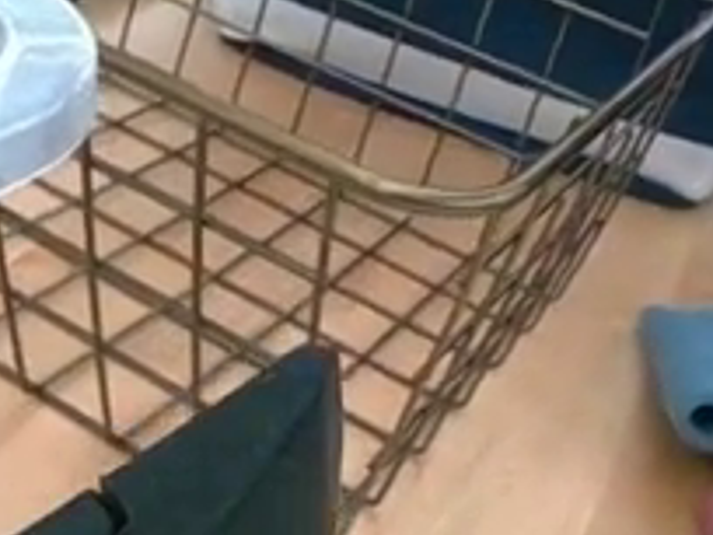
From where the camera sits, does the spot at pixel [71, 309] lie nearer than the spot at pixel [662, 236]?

Yes

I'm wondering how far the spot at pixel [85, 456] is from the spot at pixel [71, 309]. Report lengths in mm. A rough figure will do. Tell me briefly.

approx 59 mm

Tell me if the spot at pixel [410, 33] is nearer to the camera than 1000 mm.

Yes

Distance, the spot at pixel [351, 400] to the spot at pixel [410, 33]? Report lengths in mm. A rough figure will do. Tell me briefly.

Around 188 mm.

